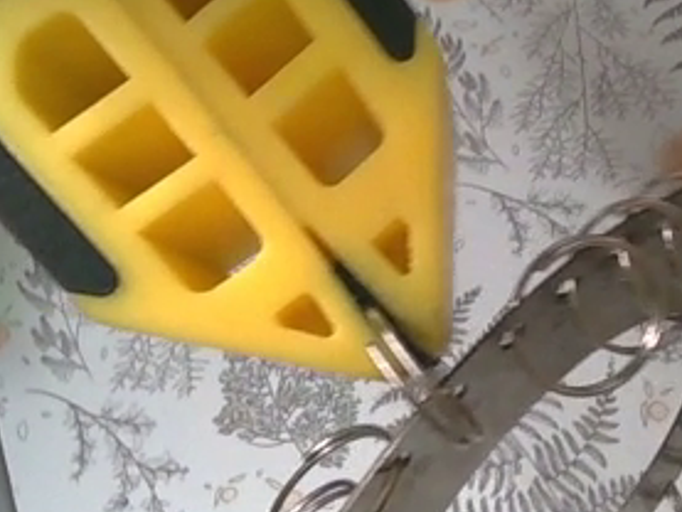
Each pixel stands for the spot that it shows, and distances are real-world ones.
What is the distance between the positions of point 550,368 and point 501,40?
0.37 m

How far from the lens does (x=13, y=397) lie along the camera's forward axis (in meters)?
0.43

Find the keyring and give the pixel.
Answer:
(663, 289)

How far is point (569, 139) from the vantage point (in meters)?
0.43

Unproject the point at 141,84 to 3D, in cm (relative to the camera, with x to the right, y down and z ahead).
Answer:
(-2.1, -1.9, 10.7)

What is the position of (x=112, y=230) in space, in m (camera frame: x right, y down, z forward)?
(-0.025, -0.003, 0.110)

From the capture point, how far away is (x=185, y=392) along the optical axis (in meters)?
0.41

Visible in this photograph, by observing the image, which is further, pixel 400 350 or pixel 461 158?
pixel 461 158

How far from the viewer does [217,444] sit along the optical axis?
396mm

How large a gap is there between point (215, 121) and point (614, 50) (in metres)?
0.38

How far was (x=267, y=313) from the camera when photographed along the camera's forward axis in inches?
4.41

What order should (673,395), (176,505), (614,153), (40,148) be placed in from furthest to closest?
(614,153), (176,505), (673,395), (40,148)

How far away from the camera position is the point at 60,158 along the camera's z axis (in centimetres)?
10.8

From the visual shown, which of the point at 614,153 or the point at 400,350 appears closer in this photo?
the point at 400,350

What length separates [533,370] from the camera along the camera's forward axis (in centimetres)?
12.4

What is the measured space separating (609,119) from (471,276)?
0.10 m

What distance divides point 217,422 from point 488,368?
294mm

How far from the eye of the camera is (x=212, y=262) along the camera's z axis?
0.12 meters
